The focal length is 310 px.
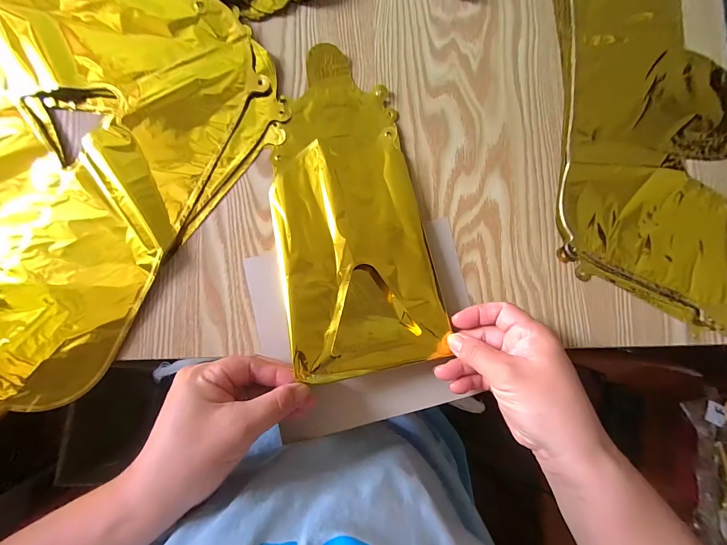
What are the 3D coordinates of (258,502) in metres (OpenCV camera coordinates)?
(-0.065, 0.142, 0.193)

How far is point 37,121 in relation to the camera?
271mm

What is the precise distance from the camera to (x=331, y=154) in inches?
11.46

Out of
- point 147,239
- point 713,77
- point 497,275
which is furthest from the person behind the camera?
point 713,77

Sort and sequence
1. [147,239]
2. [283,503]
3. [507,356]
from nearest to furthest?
[283,503]
[507,356]
[147,239]

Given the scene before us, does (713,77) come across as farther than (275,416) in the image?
Yes

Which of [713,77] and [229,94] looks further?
[713,77]

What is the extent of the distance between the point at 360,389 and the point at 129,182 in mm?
266

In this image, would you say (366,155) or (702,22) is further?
(702,22)

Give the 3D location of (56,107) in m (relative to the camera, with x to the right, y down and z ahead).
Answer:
(-0.276, -0.149, 0.281)

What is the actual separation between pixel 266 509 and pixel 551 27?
502 millimetres

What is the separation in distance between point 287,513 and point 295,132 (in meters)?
0.30

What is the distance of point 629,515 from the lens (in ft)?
0.62

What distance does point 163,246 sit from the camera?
0.874ft

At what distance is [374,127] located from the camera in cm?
30.0

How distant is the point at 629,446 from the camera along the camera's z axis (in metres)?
0.62

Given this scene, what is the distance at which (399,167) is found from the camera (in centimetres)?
29.8

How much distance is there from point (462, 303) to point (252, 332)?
0.626 ft

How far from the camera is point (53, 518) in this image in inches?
7.26

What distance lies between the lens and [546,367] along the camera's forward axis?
21.4 centimetres

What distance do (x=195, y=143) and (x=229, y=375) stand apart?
20.4 cm

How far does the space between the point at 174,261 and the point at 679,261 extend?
1.583 ft

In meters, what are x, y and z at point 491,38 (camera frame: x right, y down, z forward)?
(0.134, -0.244, 0.326)
